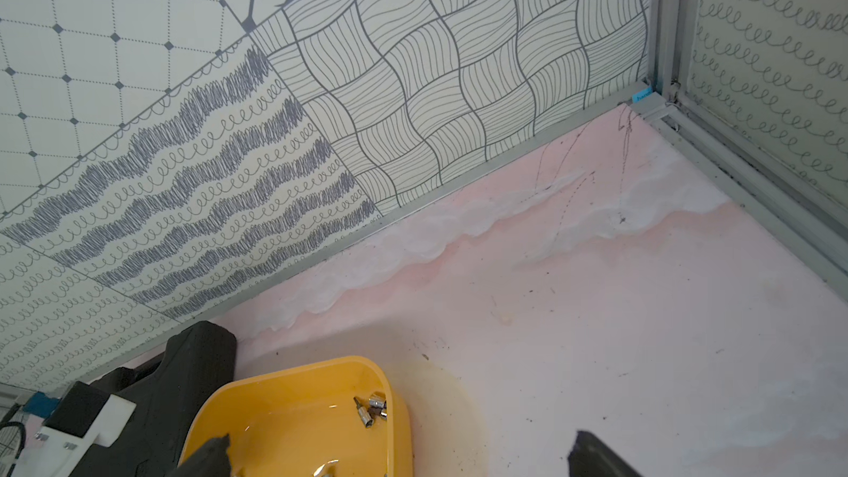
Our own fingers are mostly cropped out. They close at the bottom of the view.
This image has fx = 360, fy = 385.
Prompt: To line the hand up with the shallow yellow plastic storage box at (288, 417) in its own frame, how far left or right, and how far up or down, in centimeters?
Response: left: 12.3 cm, down: 25.2 cm

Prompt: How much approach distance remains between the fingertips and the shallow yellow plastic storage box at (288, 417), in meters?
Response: 0.220 m

